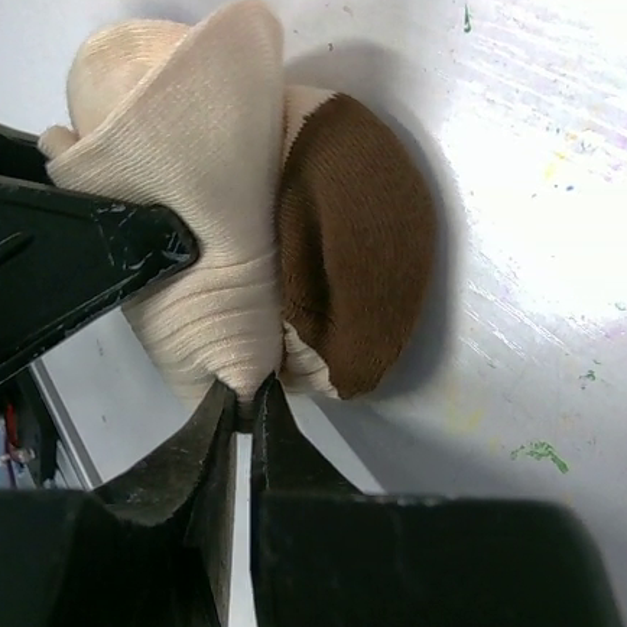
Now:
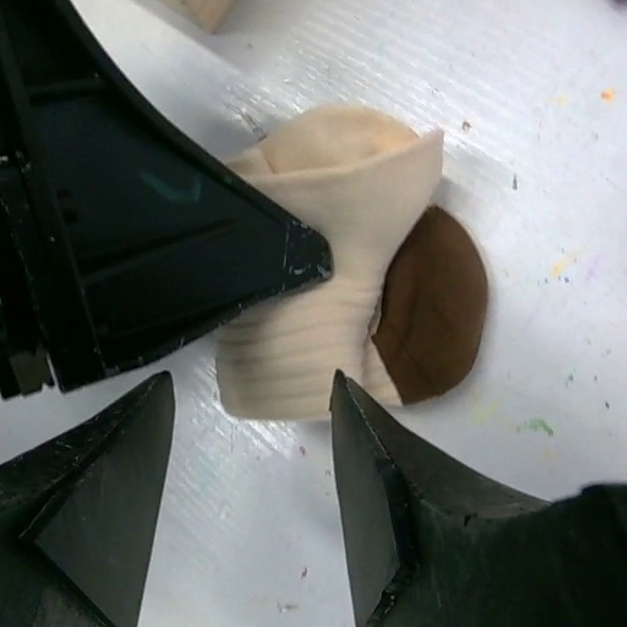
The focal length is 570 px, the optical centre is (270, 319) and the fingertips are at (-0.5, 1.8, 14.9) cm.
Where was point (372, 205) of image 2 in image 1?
[172, 155]
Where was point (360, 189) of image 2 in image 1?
[143, 142]
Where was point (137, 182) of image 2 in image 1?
out of view
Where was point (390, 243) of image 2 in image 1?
[244, 187]
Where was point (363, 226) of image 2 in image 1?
[184, 183]
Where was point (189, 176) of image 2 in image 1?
out of view
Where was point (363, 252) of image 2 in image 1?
[211, 213]
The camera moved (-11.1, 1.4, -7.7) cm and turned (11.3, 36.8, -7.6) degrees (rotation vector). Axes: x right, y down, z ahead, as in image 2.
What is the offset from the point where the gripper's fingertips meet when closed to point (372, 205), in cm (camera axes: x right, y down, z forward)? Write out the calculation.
Match in image 1: (172, 155)
Lens distortion: small
Without the rotation = (172, 155) rotated by (-11.3, -36.8, 7.6) degrees = (-283, 189)
Shift in x = -283 - 372 = -655 px
Pixels from centre = -283 - 270 = -553 px
Depth = (focal length * move right - pixels from centre * move ahead) / shift = (570 * (-11.1) - (-553) * (-7.7)) / (-655) = (-6327 - 4258.1) / (-655) = -10585.1 / (-655) = 16.2 cm
Right of the camera = (x - centre x) * depth / focal length = (372 - 270) * 16.2 / 570 = 2.9 cm
Down from the camera = (y - centre y) * depth / focal length = (205 - 319) * 16.2 / 570 = -3.2 cm
From the fingertips = (right, down, depth) - fingertips = (2.9, -3.2, 16.2) - (-0.5, 1.8, 14.9) = (3.4, -5.0, 1.3) cm
Between the fingers? no
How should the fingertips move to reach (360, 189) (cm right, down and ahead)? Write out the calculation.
Match in image 1: (143, 142)
Lens distortion: small
Without the rotation = (143, 142) rotated by (-11.3, -36.8, 7.6) degrees = (-332, 160)
Shift in x = -332 - 360 = -692 px
Pixels from centre = -332 - 270 = -602 px
Depth = (focal length * move right - pixels from centre * move ahead) / shift = (570 * (-11.1) - (-602) * (-7.7)) / (-692) = (-6327 - 4635.4) / (-692) = -10962.4 / (-692) = 15.8 cm
Right of the camera = (x - centre x) * depth / focal length = (360 - 270) * 15.8 / 570 = 2.5 cm
Down from the camera = (y - centre y) * depth / focal length = (189 - 319) * 15.8 / 570 = -3.6 cm
From the fingertips = (right, down, depth) - fingertips = (2.5, -3.6, 15.8) - (-0.5, 1.8, 14.9) = (3.0, -5.4, 0.9) cm
Between the fingers? no
